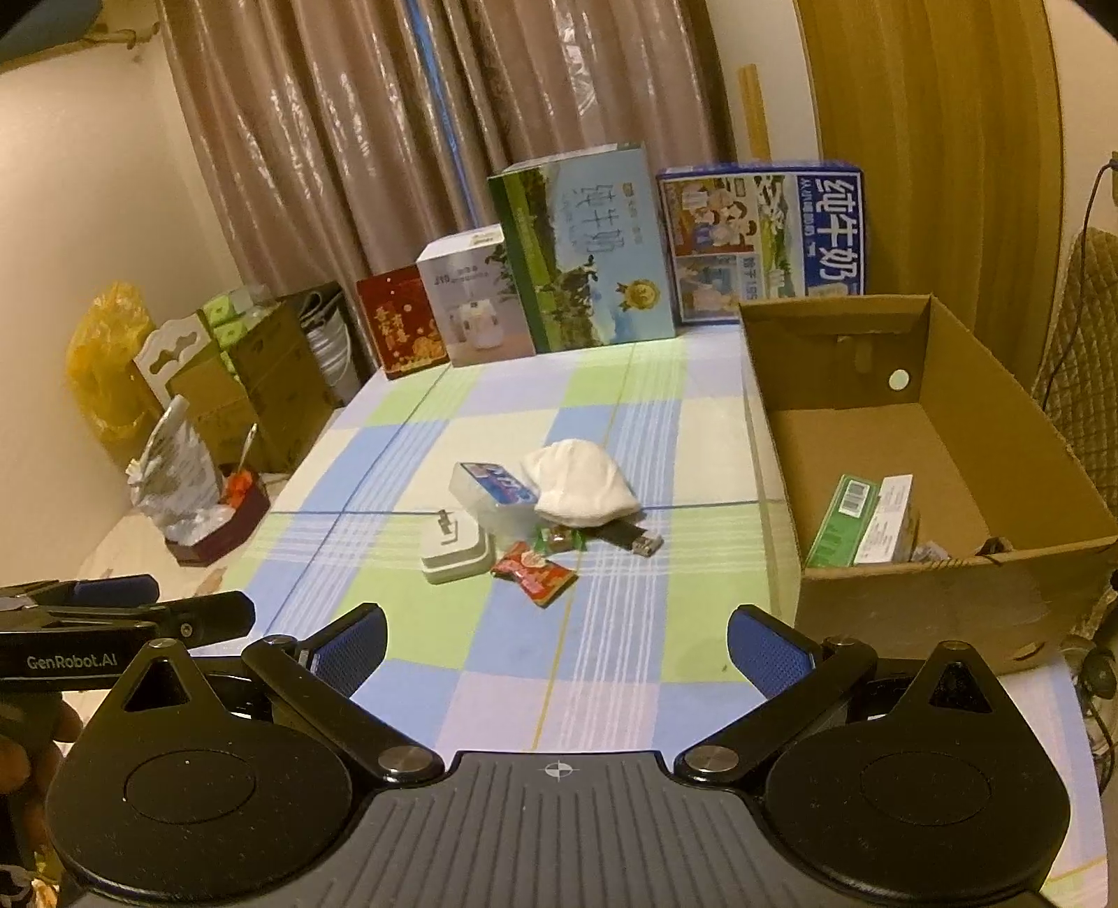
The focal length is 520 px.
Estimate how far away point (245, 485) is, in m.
1.101
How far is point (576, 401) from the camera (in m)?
0.635
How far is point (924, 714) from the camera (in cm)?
5.6
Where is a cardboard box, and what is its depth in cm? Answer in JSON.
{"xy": [871, 385], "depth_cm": 47.7}
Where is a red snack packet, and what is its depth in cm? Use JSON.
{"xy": [541, 578], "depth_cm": 41.9}
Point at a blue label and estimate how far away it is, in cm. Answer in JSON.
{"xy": [506, 489], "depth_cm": 47.0}
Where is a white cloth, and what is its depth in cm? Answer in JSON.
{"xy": [580, 483], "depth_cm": 45.4}
